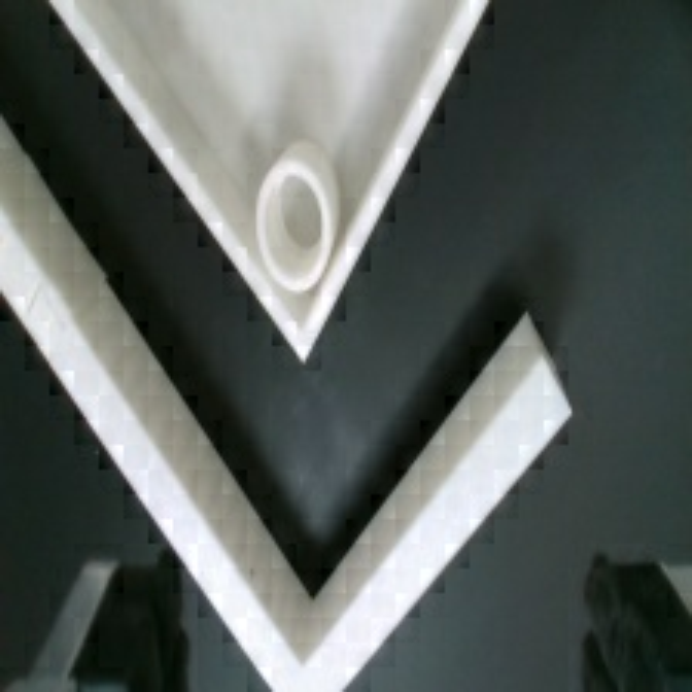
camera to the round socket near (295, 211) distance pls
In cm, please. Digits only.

23.0

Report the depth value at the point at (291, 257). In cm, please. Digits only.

22.2

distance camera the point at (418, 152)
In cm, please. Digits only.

22.1

